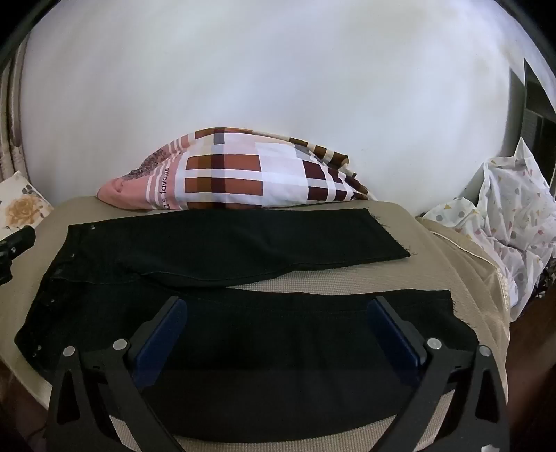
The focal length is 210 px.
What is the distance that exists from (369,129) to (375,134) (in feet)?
0.075

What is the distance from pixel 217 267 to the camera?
32.0 cm

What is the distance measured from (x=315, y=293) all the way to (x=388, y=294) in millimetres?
122

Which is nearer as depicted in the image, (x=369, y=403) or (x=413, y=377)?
(x=413, y=377)

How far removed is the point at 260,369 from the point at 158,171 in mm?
458

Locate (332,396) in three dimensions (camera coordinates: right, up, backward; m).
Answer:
(0.058, -0.170, -0.173)

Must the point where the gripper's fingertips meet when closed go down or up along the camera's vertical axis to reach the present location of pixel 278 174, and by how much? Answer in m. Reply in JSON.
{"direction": "up", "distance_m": 0.172}

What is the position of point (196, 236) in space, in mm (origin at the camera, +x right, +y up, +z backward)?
(-148, -1, -371)

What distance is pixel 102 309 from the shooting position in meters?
0.205

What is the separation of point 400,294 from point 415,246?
179mm

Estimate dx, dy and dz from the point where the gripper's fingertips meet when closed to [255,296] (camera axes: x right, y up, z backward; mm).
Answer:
(-31, -47, -153)

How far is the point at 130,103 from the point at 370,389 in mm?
853

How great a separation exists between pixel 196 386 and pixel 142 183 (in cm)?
43.6

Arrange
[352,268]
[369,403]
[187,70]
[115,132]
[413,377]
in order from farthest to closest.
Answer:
[115,132], [187,70], [352,268], [369,403], [413,377]

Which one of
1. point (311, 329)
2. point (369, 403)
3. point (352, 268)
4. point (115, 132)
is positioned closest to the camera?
point (369, 403)

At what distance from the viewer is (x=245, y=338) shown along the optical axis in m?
0.228

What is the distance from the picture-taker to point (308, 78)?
0.462 metres

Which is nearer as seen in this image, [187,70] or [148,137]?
[187,70]

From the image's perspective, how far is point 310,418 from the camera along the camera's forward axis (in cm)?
15.2

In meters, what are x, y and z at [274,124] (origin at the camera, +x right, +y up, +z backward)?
(-0.009, 0.312, -0.541)

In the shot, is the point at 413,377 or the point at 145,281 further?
the point at 145,281

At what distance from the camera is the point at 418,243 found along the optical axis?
42.2 centimetres

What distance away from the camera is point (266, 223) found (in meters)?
0.423

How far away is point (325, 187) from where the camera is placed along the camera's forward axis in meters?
0.491

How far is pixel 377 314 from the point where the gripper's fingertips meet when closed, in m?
0.060

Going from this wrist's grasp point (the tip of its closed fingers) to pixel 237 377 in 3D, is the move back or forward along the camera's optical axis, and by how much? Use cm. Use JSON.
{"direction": "forward", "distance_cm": 5.7}

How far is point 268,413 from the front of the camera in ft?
0.508
